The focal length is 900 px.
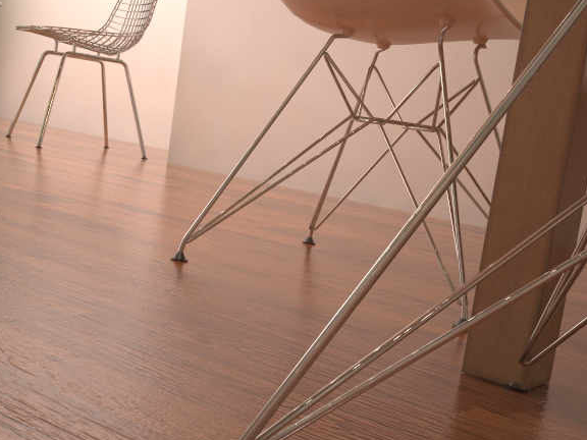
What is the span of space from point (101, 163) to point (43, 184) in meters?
0.94

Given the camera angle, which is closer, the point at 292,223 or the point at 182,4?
the point at 292,223

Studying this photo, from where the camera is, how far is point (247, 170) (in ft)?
11.4

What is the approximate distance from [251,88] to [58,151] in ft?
2.56

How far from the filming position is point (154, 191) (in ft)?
8.15

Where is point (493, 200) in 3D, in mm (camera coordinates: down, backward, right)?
(-21, -984, 219)

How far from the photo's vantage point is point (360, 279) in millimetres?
1535

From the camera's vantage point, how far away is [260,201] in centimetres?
267

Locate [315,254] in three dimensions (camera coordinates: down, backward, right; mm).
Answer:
(67, -1757, 43)

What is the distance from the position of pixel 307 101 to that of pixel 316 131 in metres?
0.12

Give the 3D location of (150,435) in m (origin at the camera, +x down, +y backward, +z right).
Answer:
(0.17, -0.68, -0.11)

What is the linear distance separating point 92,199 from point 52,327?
1200 mm

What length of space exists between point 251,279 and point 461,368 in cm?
45

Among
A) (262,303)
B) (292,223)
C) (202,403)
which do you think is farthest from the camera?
(292,223)

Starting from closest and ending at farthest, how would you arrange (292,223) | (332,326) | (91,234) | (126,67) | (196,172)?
(332,326) < (91,234) < (292,223) < (196,172) < (126,67)

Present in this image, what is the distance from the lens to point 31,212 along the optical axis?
176 centimetres

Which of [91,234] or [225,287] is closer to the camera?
[225,287]

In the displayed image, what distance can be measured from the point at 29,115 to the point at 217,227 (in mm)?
3845

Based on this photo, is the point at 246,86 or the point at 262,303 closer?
the point at 262,303

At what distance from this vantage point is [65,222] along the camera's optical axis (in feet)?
5.57

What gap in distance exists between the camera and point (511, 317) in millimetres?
970

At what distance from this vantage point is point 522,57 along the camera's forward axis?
38.0 inches

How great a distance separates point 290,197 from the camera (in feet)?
9.69
